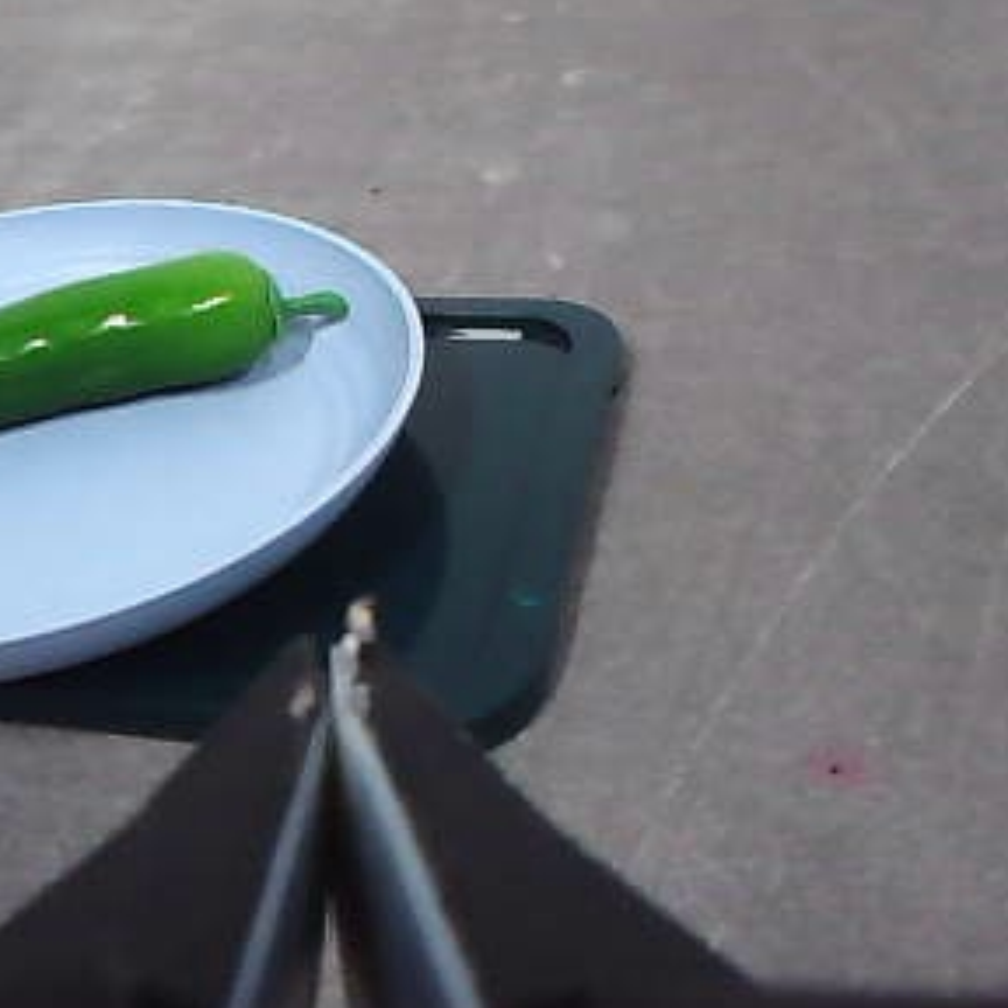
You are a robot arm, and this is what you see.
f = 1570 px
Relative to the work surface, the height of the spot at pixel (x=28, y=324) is 3 centimetres.
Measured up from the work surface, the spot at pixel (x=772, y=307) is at 0 centimetres.
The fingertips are 13 centimetres off the work surface.
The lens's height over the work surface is 22 centimetres.
